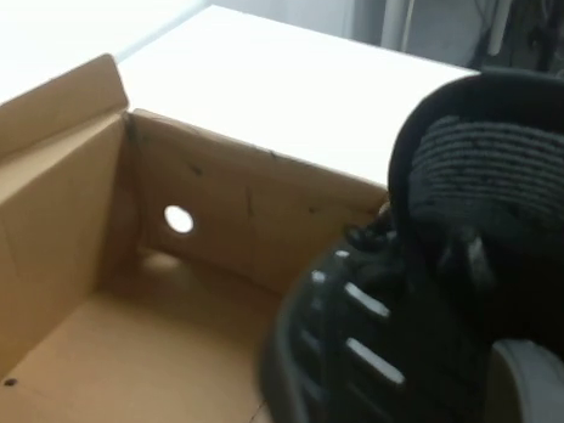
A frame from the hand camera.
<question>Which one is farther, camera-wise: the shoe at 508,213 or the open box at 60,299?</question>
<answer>My answer is the open box.</answer>
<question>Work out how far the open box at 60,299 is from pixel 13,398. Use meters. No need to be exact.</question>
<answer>Straight line: 0.08 meters.</answer>
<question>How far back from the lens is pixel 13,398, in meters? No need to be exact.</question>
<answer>I'd estimate 0.48 meters.</answer>
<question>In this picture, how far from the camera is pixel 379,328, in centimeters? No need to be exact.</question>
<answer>I'd estimate 16 centimeters.</answer>
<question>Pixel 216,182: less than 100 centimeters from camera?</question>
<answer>yep</answer>
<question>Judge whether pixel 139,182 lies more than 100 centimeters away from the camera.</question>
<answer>nope</answer>
